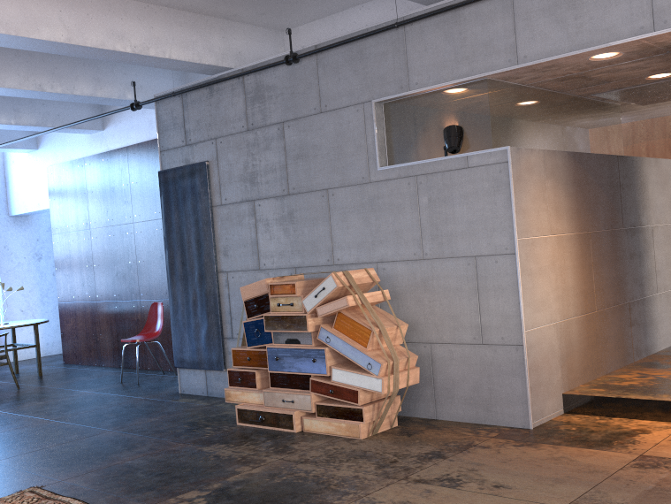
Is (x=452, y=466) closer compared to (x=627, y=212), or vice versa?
(x=452, y=466)

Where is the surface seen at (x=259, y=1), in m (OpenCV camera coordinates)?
(-0.75, -2.47, 7.72)

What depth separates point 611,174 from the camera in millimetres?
7283

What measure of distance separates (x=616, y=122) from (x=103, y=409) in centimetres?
607

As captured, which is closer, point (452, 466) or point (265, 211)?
point (452, 466)

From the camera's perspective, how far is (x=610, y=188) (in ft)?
23.8

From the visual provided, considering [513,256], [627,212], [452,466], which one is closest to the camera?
[452,466]

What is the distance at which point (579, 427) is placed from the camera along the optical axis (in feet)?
19.1

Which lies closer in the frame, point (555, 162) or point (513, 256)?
point (513, 256)

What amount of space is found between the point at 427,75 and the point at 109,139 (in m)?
6.42

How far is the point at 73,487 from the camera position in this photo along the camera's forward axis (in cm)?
539

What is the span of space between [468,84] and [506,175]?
0.84m

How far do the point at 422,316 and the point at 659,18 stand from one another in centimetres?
286

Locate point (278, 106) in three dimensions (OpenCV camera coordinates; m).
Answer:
(-0.55, -1.39, 7.50)

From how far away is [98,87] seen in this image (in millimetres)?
9137

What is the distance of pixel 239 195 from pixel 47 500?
372 centimetres

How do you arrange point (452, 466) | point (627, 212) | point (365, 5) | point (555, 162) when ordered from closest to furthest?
point (452, 466)
point (555, 162)
point (627, 212)
point (365, 5)

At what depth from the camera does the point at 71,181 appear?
12057mm

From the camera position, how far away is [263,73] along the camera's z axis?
7614 millimetres

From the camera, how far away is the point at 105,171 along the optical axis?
11403mm

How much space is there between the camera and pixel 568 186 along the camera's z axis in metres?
6.61

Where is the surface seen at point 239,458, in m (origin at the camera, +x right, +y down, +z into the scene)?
(-0.71, 1.52, 5.78)

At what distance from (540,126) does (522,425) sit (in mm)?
2539
